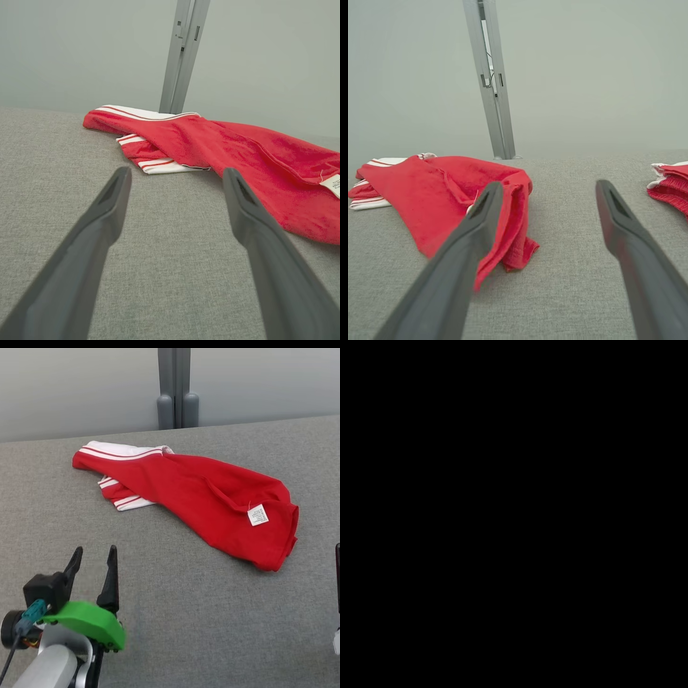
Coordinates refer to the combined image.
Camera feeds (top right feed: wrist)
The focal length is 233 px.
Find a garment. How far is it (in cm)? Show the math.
Pixel: (441, 198)
Endpoints: (420, 251), (480, 159)
Apparent size = √((480 − 420)² + (251 − 159)²) = 110 px
Actual size ≈ 13.6 cm
Distance from the camera = focal length × actual size ÷ apparent size = 233 × 13.6 ÷ 110 = 28.8 cm
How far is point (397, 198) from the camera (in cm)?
31.6
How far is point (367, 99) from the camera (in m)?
0.718
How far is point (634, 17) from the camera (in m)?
0.595
